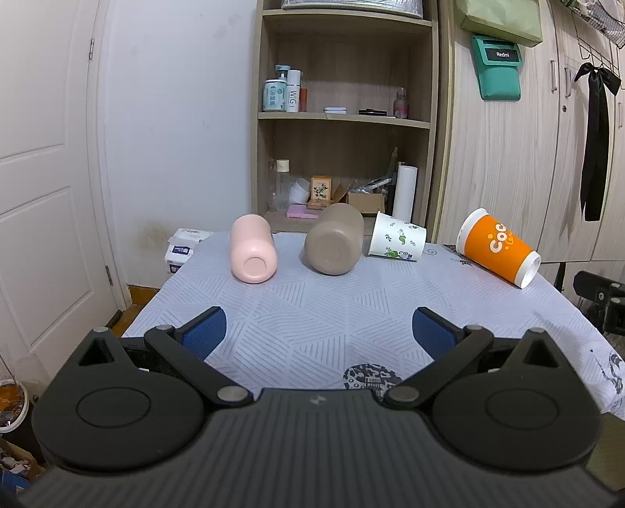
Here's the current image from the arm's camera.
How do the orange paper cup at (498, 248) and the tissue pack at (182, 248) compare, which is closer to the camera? The orange paper cup
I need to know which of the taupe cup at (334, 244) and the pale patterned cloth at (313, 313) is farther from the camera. The taupe cup
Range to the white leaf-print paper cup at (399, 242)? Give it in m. 0.418 m
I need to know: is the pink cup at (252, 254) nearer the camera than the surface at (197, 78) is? Yes
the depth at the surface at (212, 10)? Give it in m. 0.859 m
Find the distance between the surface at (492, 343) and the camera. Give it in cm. 8.0 cm
